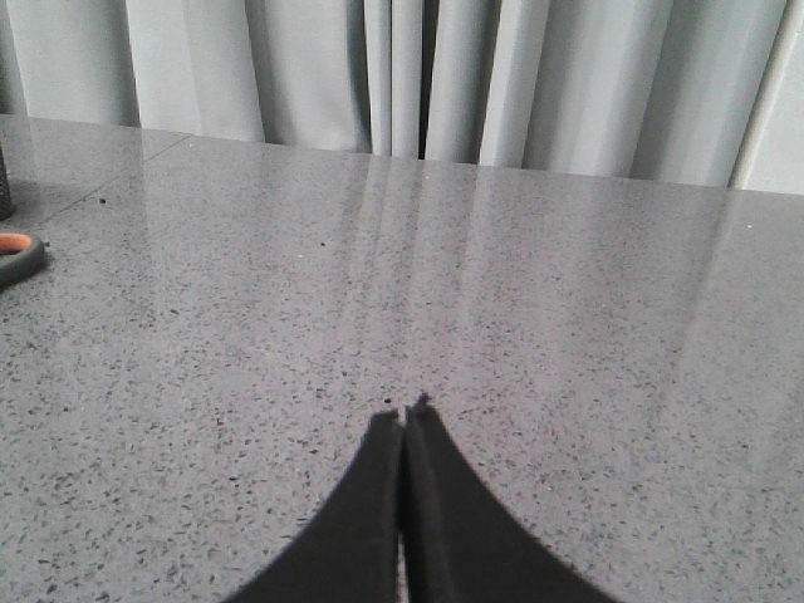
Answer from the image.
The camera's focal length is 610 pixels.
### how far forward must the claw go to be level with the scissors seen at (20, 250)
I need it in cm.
roughly 24.5 cm

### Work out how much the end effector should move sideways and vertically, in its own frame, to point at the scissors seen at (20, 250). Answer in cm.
21.8 cm to the left, then 3.3 cm down

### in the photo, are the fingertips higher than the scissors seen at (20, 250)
no

